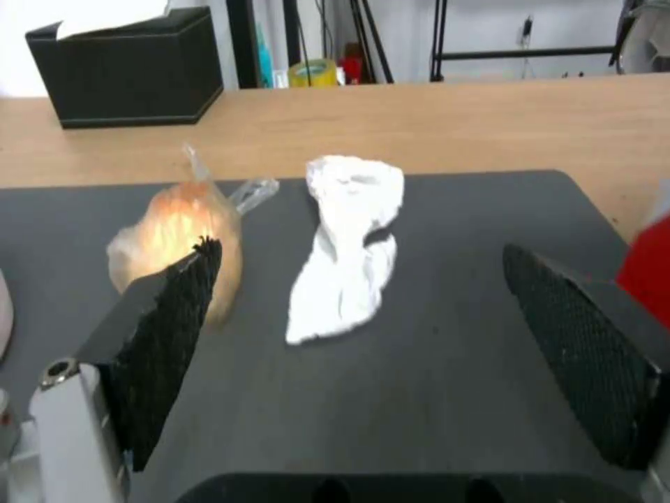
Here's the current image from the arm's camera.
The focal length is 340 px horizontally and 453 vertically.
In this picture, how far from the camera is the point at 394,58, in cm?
270.3 centimetres, roughly.
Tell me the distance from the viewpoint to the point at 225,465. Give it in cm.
Roughly 17.3 centimetres from the viewpoint.
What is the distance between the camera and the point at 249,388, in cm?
Maybe 20.0 centimetres.
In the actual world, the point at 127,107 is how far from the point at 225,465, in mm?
I'd say 455 millimetres.
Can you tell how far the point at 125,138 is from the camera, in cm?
Somewhere near 45.6 centimetres.
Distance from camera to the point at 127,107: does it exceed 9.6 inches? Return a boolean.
true
